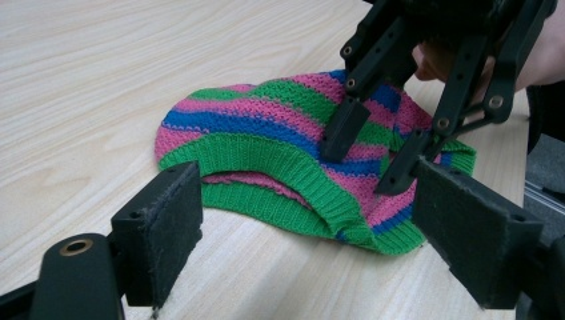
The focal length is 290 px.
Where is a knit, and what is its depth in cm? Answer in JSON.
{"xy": [245, 128], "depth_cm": 17.0}
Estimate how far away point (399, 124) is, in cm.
20.5
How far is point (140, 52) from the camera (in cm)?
26.5
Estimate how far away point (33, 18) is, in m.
0.277
